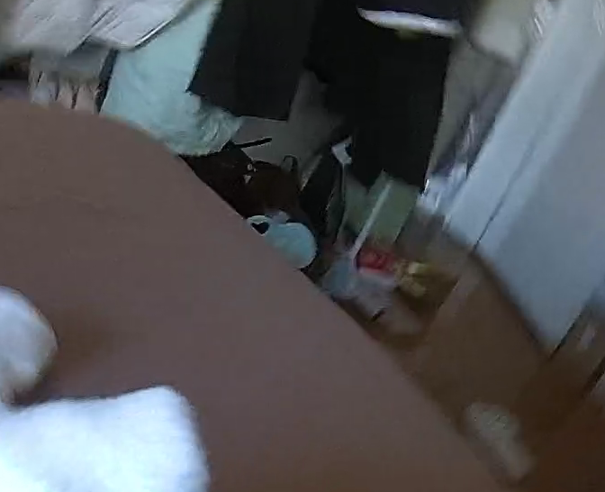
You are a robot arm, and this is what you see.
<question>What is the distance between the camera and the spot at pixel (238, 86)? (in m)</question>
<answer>1.197</answer>
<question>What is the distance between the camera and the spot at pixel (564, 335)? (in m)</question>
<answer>2.596</answer>
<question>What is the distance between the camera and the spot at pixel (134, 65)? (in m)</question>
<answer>1.137</answer>
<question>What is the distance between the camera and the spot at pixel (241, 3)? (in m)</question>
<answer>1.104</answer>
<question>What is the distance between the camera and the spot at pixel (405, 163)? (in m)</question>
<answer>1.780</answer>
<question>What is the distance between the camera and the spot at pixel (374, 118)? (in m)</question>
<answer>1.712</answer>
